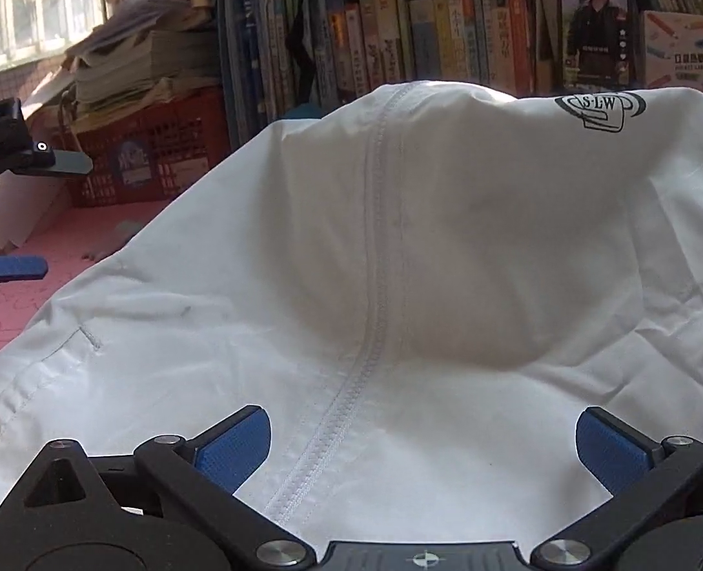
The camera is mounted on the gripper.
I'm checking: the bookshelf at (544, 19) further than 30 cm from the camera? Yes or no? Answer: Yes
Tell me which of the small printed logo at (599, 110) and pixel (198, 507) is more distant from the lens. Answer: small printed logo at (599, 110)
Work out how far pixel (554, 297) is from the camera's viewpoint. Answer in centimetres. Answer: 18.2
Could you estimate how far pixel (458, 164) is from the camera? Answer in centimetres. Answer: 20.2
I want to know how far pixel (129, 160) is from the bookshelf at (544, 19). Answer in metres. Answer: 0.558
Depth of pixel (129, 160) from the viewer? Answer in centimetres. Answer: 62.7
